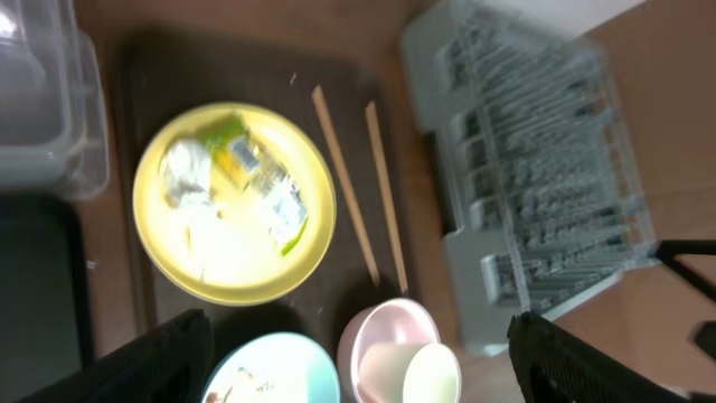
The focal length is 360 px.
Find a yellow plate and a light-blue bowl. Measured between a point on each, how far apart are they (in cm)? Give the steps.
Yellow plate: at (252, 274), depth: about 34.3 cm
Light-blue bowl: at (282, 367), depth: about 33.7 cm
Difference in the image plane: about 9.0 cm
Depth difference = 34.3 - 33.7 = 0.6 cm
Straight-line distance = sqrt(difference in the image plane^2 + depth difference^2) = sqrt(9.0^2 + 0.6^2) = 9.0 cm
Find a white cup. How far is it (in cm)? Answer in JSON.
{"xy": [408, 373], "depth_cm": 32.6}
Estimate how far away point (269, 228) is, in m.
0.35
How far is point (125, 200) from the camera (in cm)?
29.5
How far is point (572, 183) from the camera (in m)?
0.71
